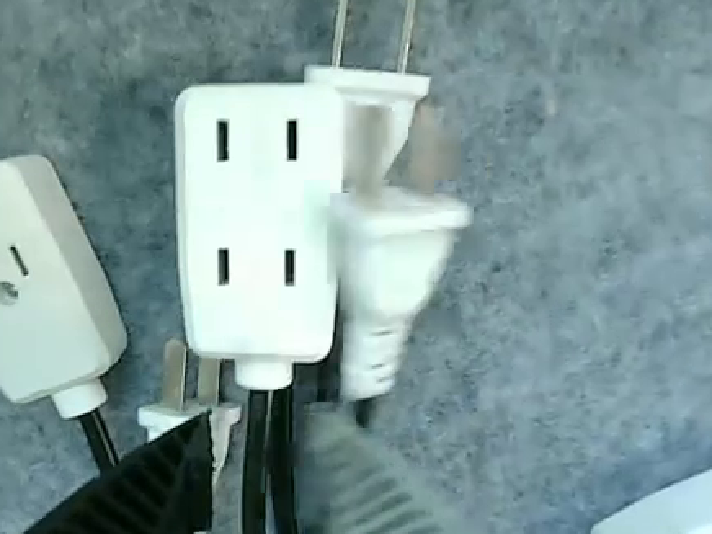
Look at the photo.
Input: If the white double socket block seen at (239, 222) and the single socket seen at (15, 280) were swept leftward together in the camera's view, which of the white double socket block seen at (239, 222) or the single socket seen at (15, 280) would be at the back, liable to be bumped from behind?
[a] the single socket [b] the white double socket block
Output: b
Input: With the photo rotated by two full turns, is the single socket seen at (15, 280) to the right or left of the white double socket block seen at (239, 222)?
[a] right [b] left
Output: b
